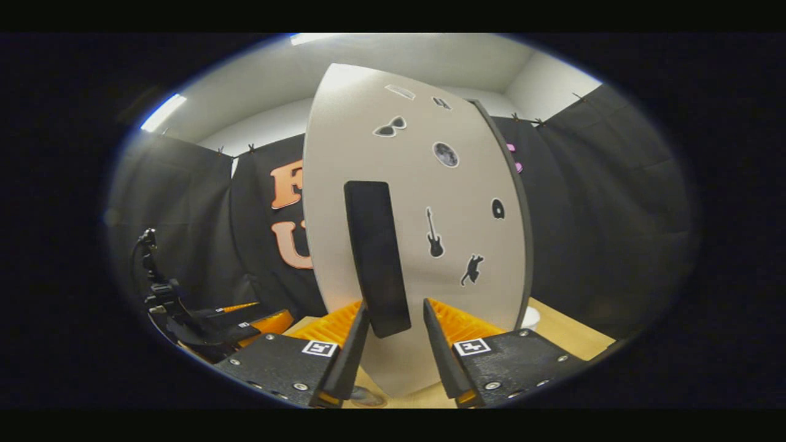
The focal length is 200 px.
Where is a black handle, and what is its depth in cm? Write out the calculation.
Pixel: (374, 246)
Endpoints: (354, 261), (399, 254)
Size in the image = sqrt((399 - 354)**2 + (261 - 254)**2) = 46 px
Real size ~ 2.9 cm
Distance from the camera = focal length * real size / size in the image = 200 * 2.9 / 46 = 12.6 cm
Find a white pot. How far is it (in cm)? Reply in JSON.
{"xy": [527, 316], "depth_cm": 26.0}
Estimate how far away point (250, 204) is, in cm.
48.5
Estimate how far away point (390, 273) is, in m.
0.120
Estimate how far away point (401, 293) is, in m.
0.122
